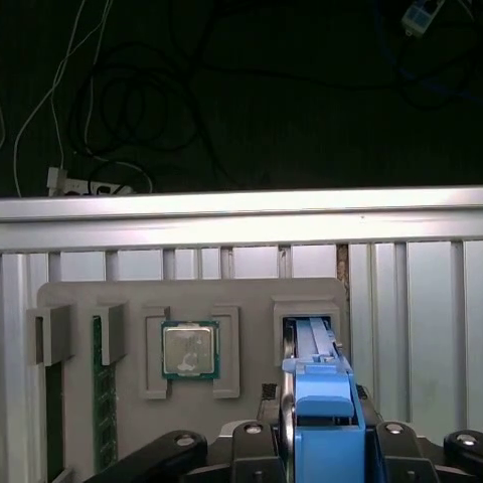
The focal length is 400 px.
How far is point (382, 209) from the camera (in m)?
0.28
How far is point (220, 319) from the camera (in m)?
0.26
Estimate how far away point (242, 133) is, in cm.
111.3
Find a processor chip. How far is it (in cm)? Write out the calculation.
Position in the image: (189, 342)
Edges: (190, 322), (190, 377)
Size in pixels = 377 - 322 = 55 px
Actual size ≈ 3.6 cm
Depth = focal length * actual size / size in pixels = 400 * 3.6 / 55 = 26.2 cm
